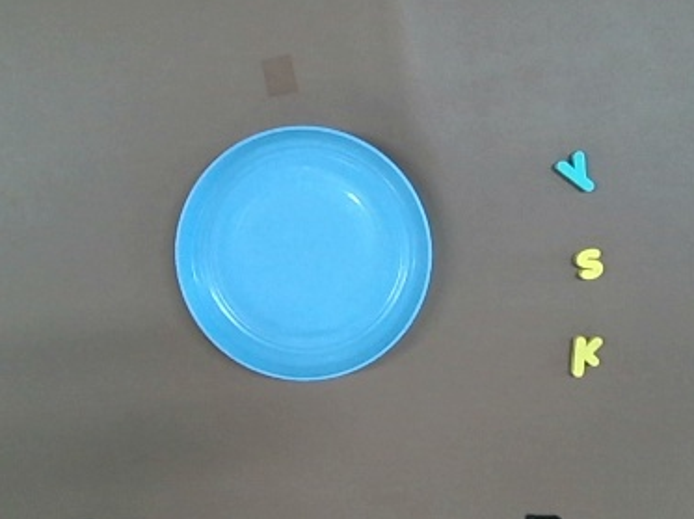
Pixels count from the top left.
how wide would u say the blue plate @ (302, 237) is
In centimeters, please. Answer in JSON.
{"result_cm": 19.7}
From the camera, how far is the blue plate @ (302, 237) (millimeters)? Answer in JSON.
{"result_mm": 572}
